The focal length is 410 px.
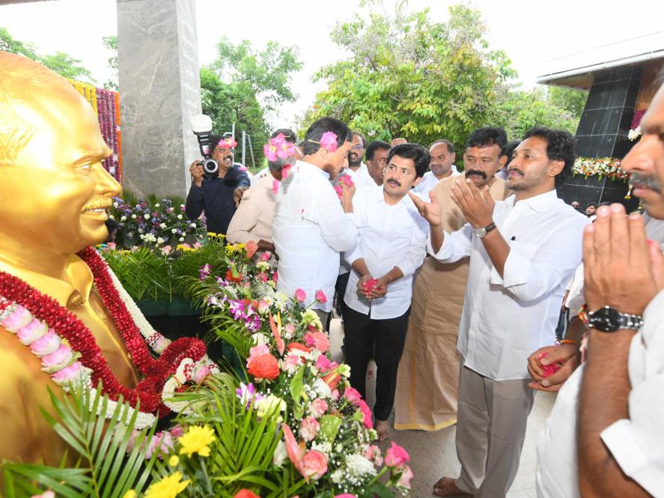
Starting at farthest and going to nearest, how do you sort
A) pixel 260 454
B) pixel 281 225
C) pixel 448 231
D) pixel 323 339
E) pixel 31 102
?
pixel 448 231
pixel 281 225
pixel 323 339
pixel 260 454
pixel 31 102

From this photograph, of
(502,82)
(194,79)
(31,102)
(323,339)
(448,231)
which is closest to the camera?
(31,102)

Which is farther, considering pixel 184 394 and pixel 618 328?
pixel 184 394

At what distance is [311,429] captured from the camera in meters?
1.31

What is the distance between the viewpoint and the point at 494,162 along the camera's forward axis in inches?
144

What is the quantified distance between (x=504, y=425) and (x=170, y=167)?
4.99 metres

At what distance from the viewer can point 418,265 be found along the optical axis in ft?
11.2

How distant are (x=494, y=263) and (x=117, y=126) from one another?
327 inches

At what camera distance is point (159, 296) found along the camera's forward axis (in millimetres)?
3008

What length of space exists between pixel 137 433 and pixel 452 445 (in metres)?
2.95

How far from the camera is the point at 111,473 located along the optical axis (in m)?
0.98

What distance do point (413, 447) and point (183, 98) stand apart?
4.92 metres

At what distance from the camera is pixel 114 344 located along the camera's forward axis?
1292 millimetres

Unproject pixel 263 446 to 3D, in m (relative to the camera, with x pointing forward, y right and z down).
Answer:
(1.20, -0.21, 0.59)

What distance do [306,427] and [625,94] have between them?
1164 centimetres

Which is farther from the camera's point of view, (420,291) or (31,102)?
(420,291)

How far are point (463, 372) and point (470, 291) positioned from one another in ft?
1.77

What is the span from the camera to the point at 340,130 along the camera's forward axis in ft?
10.0

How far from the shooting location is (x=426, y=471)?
3183 mm

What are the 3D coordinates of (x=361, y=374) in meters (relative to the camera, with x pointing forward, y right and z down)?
(3.52, 0.24, 1.07)

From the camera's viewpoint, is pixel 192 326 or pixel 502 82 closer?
pixel 192 326

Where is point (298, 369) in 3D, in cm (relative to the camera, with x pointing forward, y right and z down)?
(160, -14, 47)

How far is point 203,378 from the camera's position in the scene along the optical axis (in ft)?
5.03
